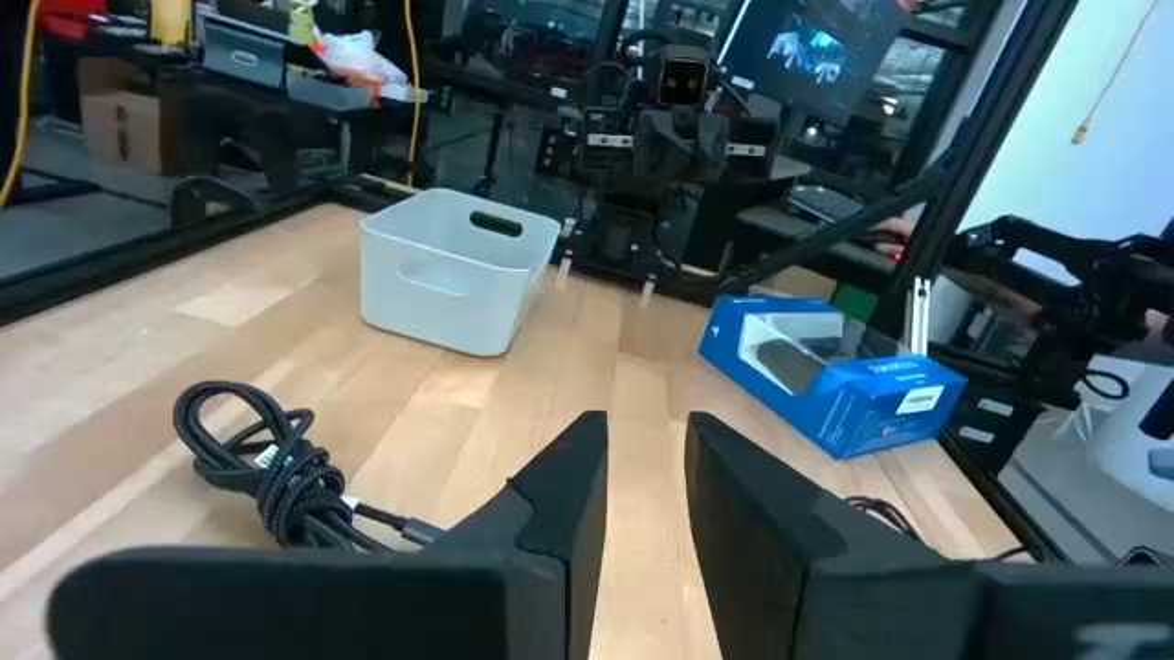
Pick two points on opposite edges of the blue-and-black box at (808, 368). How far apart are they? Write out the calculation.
Actual size ≈ 24.2 cm
Opposite edges: (710, 316), (935, 437)
Apparent size = √((935 - 710)² + (437 - 316)²) = 255 px
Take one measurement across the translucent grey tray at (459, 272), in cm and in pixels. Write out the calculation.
Actual size ≈ 13.6 cm
Opposite edges: (361, 243), (534, 293)
Apparent size = √((534 - 361)² + (293 - 243)²) = 180 px
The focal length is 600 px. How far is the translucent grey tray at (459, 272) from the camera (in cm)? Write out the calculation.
Distance = focal length · actual size / apparent size = 600 · 13.6 / 180 = 45.3 cm
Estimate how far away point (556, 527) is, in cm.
6.4
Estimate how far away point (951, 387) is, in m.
0.54
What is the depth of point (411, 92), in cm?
215.5
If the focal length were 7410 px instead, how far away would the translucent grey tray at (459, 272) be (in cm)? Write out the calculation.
Distance = focal length · actual size / apparent size = 7410 · 13.6 / 180 = 559.9 cm
